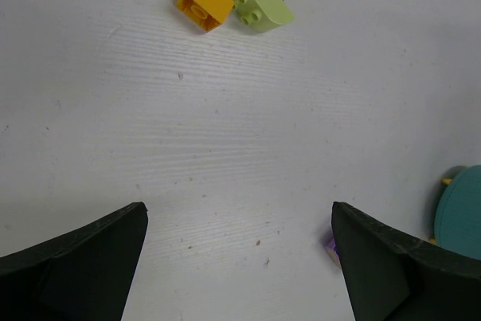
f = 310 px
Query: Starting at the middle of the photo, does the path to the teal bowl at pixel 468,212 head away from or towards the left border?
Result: away from
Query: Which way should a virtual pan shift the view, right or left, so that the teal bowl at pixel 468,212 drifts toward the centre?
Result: right
